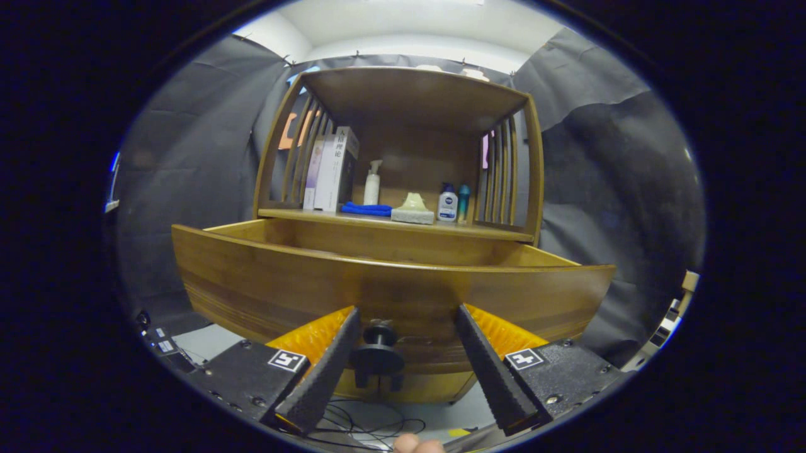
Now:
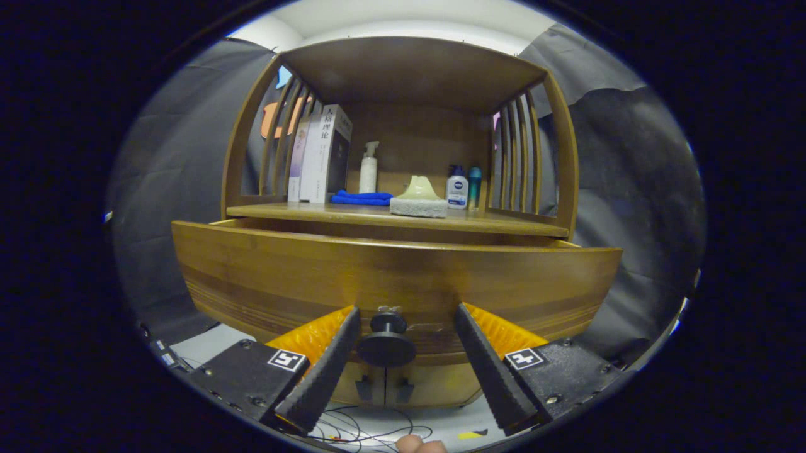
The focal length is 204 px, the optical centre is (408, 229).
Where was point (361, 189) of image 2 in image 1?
[366, 201]
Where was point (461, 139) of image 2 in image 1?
[453, 159]
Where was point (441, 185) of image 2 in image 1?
[434, 201]
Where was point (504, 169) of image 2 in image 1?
[488, 187]
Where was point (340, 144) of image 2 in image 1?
[349, 161]
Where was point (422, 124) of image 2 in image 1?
[419, 146]
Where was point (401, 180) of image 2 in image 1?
[399, 195]
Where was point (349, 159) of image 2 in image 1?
[356, 174]
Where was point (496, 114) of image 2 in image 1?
[485, 137]
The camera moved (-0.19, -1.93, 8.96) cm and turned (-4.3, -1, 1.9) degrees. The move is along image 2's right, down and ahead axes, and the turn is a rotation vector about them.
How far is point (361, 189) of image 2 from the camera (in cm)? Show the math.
In image 1: (366, 201)
Lens distortion: small
Corrected for the turn = (366, 201) rotated by (4.3, 1, -1.9) degrees = (368, 187)
Shift in x = 368 - 361 = 7 px, too small to triangulate
Estimated depth ≈ 51.1 cm
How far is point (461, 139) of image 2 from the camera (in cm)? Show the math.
In image 1: (453, 159)
Lens distortion: too large to triangulate
Estimated depth ≈ 54.4 cm
